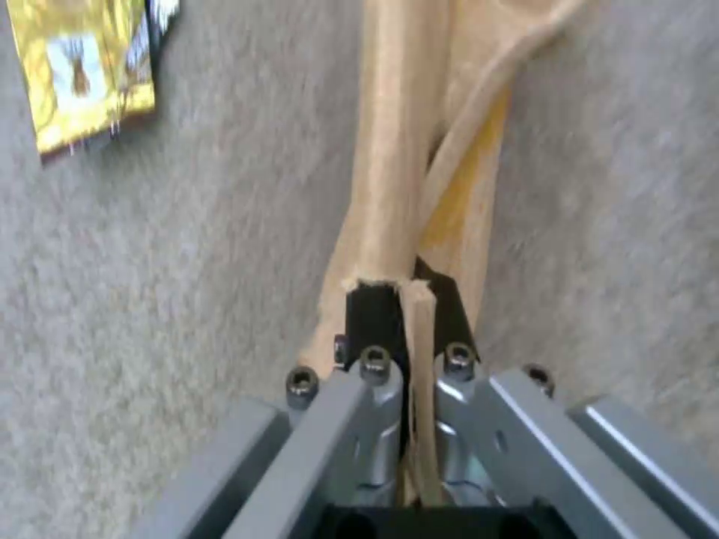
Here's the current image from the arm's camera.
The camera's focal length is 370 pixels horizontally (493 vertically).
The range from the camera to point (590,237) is 0.145 m.
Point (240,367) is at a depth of 0.163 m.
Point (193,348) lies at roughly 0.167 m from the camera.
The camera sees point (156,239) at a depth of 0.173 m.
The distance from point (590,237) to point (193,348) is 0.174 m.
